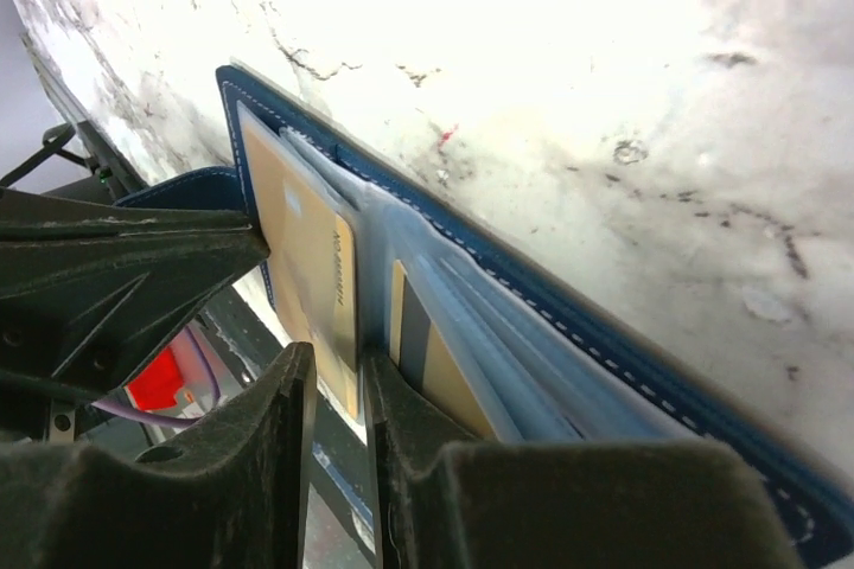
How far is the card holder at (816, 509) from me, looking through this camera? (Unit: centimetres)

6.1 centimetres

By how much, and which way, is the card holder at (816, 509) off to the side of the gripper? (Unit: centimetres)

Right by 6.1 centimetres

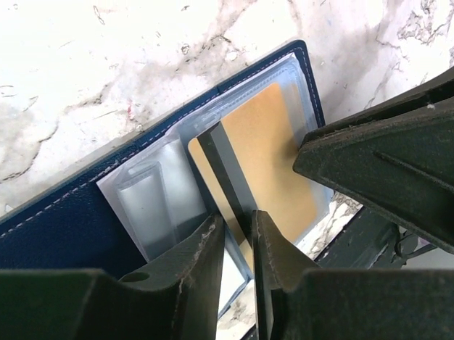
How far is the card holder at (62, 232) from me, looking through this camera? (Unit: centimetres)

10.5 centimetres

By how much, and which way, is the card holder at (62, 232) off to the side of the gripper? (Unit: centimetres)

Left by 5.8 centimetres

